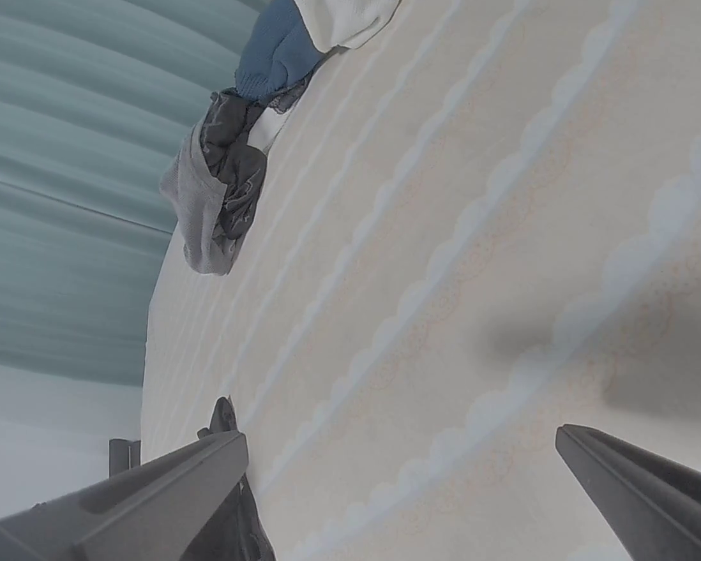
From the camera's viewpoint, the farther of the point at (656, 159) and the point at (489, 206) is the point at (489, 206).
Of the point at (140, 87) and the point at (528, 395), the one in front from the camera's view is the point at (528, 395).
The point at (229, 457) sits 8.4 centimetres from the camera.
From the look of it, the point at (145, 153) is 141.4 centimetres from the camera.
The depth of the point at (189, 324) is 66.1 centimetres.
